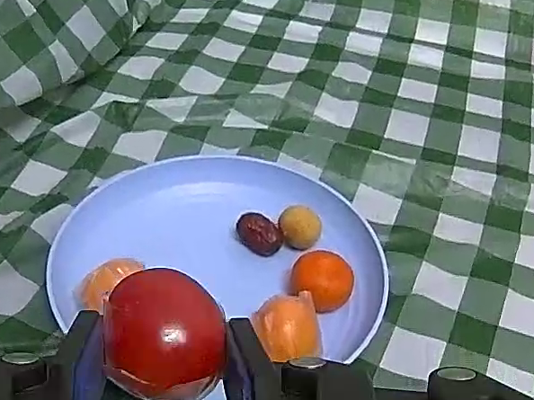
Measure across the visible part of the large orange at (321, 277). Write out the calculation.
Actual span ≈ 3.8 cm
Edge pixels: (296, 259), (348, 297)
Span in the image = √((348 - 296)² + (297 - 259)²) = 64 px
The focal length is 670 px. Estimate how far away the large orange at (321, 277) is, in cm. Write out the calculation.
Depth = focal length × actual span / span in the image = 670 × 3.8 / 64 = 39.8 cm
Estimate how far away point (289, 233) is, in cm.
42.1
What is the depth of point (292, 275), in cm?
39.0
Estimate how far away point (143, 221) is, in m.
0.441
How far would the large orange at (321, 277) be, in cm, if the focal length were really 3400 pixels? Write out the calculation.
Depth = focal length × actual span / span in the image = 3400 × 3.8 / 64 = 201.9 cm
